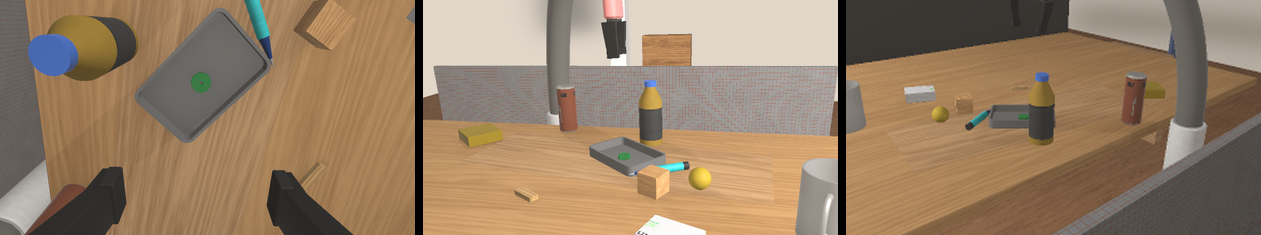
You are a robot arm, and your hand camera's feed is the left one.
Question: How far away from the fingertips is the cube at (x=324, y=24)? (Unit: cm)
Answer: 26.4 cm

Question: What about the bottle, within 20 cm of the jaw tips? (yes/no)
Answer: yes

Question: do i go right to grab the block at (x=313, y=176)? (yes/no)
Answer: yes

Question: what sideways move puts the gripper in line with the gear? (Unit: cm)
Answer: 0.1 cm to the right

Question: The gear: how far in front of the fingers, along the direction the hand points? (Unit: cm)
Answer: 22.9 cm

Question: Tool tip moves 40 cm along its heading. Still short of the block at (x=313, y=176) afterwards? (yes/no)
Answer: no

